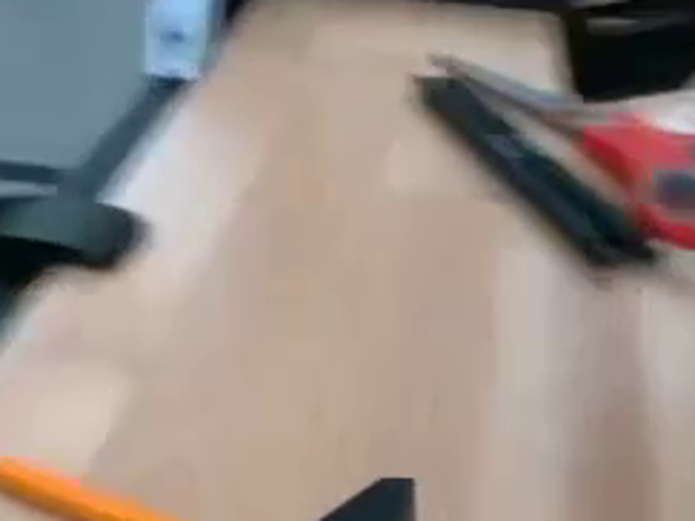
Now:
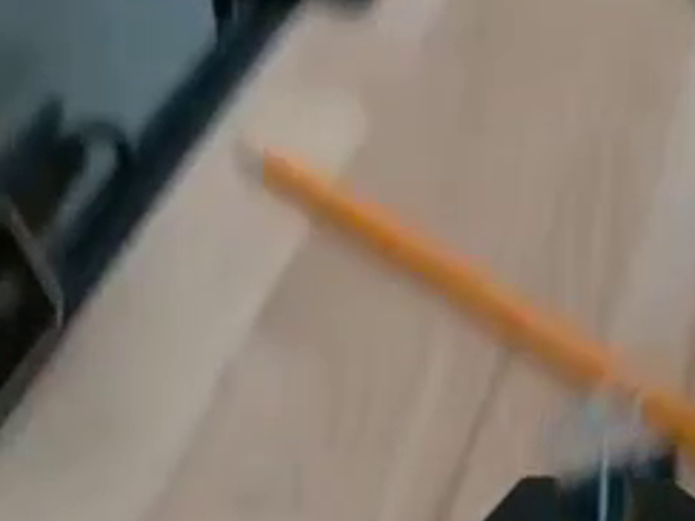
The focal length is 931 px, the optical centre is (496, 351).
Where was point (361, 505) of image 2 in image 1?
out of view
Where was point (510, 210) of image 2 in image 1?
[311, 470]
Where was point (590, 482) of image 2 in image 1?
out of view
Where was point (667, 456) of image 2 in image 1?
out of view
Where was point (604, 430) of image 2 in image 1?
out of view
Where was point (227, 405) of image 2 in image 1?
out of view
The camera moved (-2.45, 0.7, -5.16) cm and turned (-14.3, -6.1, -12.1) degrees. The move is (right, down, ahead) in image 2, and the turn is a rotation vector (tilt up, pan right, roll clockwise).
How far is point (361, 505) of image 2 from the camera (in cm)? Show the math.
In image 1: out of view, so can't triangulate
Depth ≈ 22.6 cm
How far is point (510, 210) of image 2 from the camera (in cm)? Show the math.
In image 1: (311, 470)
Lens distortion: small
Corrected for the turn = (311, 470) rotated by (14.3, 6.1, 12.1) degrees = (415, 207)
Parallax in x = 415 - 510 = -95 px
Pixels from centre = 415 - 496 = -81 px
Depth = (focal length × move right - pixels from centre × move ahead) / parallax = (931 × (-2.45) - (-81) × (-5.16)) / (-95) = (-2280.95 - 417.96) / (-95) = -2698.91 / (-95) = 28.4 cm
